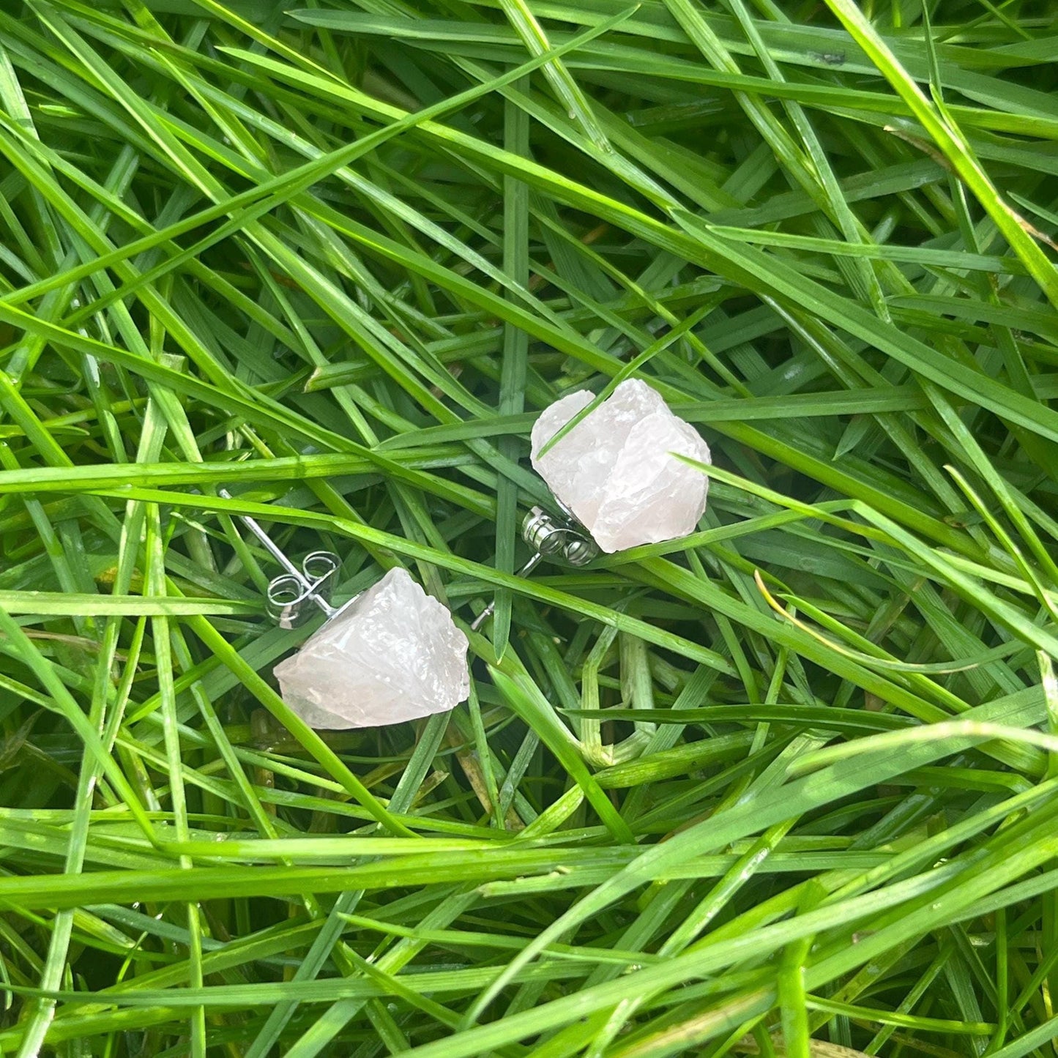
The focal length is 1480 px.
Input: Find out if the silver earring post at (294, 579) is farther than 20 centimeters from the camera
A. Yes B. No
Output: B. No
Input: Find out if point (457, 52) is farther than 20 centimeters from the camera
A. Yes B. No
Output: B. No
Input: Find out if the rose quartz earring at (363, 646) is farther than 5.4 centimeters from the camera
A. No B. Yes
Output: B. Yes
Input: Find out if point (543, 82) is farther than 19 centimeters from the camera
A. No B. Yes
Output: A. No
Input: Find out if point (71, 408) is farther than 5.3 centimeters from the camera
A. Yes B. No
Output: A. Yes
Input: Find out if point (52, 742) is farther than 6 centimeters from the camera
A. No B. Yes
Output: B. Yes
